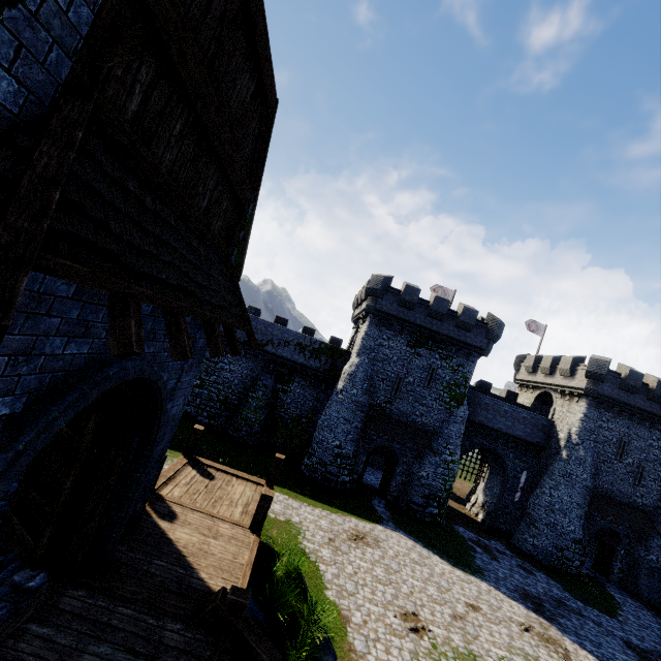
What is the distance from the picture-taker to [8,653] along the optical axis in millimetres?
4141

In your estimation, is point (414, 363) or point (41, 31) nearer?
point (41, 31)

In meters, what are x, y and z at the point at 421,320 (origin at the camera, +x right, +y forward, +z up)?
(7.51, 27.16, 0.81)

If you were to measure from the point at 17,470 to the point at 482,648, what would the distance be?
18113 mm

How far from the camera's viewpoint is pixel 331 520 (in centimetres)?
1936

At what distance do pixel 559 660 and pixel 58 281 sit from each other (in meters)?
22.5

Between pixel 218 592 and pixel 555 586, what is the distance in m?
27.4

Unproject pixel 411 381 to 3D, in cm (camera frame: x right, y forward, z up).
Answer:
(670, 2730, -422)

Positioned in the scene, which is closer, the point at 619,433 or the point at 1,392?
the point at 1,392

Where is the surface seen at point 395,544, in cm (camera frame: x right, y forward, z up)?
(377, 1928, -1250)

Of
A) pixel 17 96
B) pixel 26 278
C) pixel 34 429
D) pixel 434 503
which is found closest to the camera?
pixel 26 278

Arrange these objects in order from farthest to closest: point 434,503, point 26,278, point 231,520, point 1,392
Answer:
point 434,503 → point 231,520 → point 1,392 → point 26,278

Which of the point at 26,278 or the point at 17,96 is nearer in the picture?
the point at 26,278

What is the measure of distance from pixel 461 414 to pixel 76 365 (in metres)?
28.2

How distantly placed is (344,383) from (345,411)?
2183 mm

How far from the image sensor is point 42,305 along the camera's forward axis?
9.27 feet

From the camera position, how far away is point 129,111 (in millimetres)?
3043

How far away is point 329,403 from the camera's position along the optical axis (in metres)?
27.1

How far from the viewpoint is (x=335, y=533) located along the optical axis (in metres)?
18.0

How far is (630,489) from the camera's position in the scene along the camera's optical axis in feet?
91.0

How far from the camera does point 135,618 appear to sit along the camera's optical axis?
17.0 ft

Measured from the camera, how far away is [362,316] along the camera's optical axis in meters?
29.5

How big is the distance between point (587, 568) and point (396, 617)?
26.1m
